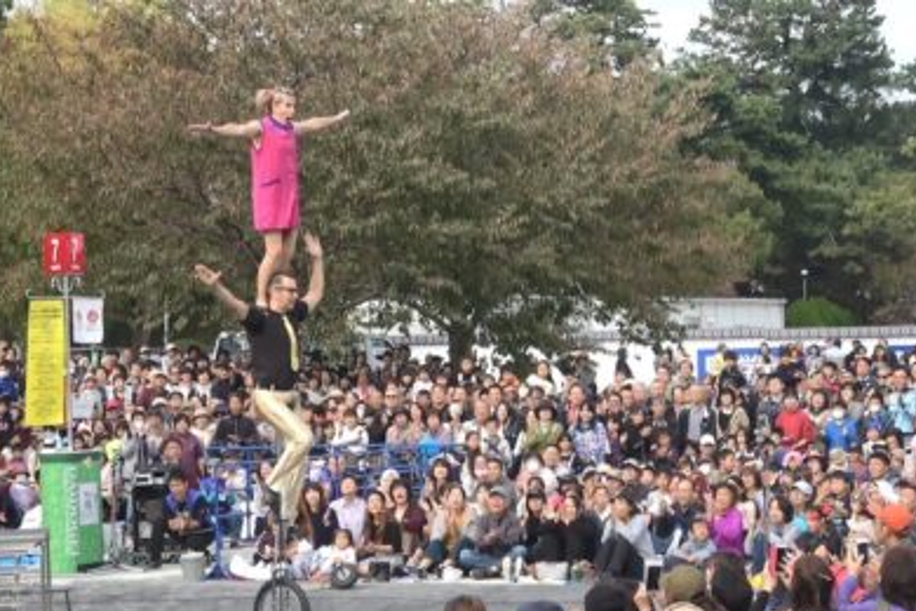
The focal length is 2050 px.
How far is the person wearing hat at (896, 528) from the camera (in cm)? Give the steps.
Edge pixels: (890, 503), (890, 546)
Real size ≈ 29.1 cm
Size in pixels = 546 - 503 = 43 px
Depth = focal length × real size / size in pixels = 2050 × 29.1 / 43 = 1387.3 cm
